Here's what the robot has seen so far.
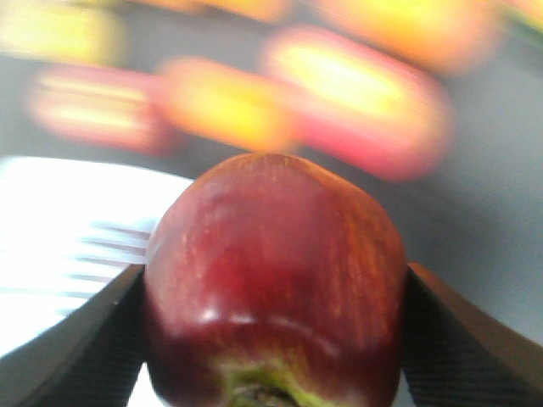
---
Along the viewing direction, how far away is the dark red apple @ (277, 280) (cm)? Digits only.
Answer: 8.6
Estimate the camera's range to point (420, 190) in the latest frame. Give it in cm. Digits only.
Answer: 32.6
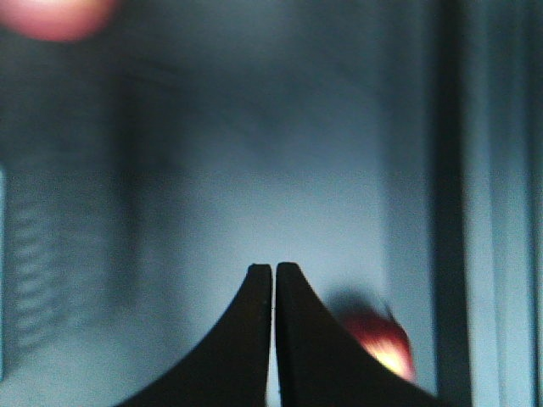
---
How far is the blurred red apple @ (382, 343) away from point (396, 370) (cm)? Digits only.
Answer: 2.2
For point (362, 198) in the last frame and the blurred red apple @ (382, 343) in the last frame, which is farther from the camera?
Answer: point (362, 198) in the last frame
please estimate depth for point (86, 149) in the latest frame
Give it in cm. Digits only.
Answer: 41.0
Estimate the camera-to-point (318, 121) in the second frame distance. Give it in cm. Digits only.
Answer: 41.8
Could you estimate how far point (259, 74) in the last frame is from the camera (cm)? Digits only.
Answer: 41.7
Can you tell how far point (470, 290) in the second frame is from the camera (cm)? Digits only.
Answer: 35.2
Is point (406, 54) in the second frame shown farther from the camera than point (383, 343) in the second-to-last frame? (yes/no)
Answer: Yes.
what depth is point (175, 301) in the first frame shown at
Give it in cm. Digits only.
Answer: 9.3
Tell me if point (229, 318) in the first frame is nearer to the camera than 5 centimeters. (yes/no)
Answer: No.
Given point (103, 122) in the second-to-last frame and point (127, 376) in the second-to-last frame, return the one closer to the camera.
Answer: point (127, 376) in the second-to-last frame
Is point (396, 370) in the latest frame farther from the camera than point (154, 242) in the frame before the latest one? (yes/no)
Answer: Yes.
